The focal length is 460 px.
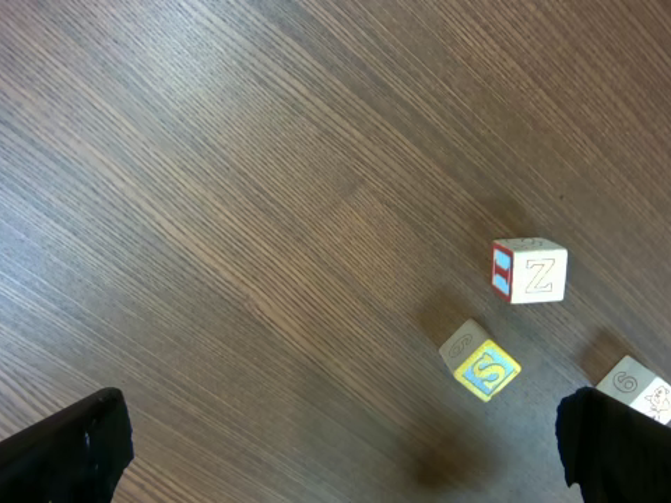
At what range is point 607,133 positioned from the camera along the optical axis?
255 mm

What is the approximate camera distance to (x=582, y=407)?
89 mm

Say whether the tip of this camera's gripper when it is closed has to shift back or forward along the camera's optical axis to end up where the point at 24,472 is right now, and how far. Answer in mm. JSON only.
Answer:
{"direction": "back", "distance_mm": 28}

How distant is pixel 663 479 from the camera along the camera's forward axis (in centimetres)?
6.6

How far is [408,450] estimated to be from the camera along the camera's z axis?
297mm

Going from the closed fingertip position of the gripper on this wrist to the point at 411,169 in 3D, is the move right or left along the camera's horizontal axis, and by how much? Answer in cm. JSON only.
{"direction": "right", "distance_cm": 4.0}

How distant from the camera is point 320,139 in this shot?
0.248 m

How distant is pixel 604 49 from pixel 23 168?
0.321m

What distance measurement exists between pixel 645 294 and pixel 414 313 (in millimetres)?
150

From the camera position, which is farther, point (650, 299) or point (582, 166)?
point (650, 299)

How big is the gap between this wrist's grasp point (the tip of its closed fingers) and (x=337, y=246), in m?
0.171

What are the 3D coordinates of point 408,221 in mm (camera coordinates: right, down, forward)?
(43, -17, 261)

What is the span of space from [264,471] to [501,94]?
272 mm

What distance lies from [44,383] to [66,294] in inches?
2.33

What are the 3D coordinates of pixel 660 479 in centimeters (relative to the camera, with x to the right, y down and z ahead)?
(5.0, 3.5, 6.6)

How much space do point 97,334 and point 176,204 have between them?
0.091 m

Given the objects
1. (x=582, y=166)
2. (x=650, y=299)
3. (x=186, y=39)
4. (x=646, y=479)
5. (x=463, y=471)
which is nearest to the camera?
(x=646, y=479)

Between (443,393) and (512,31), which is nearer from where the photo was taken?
(512,31)

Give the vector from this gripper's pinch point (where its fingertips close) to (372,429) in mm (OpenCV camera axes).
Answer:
(21, 81, 196)

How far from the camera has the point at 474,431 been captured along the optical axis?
29.6 cm

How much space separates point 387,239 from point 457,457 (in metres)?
0.159

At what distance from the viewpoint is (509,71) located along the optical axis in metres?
0.244

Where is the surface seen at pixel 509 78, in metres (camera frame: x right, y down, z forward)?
(0.096, -0.095, 0.245)

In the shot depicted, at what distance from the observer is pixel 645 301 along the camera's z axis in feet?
0.920

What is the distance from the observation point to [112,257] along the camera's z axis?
0.257m

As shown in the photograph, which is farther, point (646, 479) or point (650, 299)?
point (650, 299)

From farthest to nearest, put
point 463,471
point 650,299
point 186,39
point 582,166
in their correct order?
1. point 463,471
2. point 650,299
3. point 582,166
4. point 186,39
